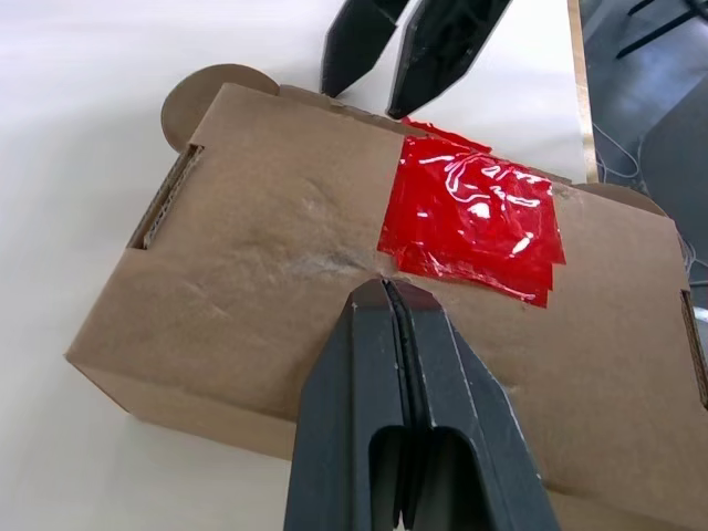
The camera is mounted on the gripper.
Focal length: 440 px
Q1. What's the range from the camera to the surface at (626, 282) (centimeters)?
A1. around 11.8 cm

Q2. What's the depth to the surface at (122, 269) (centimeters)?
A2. around 9.2 cm

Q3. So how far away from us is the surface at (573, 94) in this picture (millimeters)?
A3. around 273 mm

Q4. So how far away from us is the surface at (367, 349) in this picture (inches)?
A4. around 2.6 in

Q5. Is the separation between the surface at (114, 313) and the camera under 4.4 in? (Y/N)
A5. Y

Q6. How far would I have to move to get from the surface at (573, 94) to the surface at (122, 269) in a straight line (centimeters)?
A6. around 28.2 cm

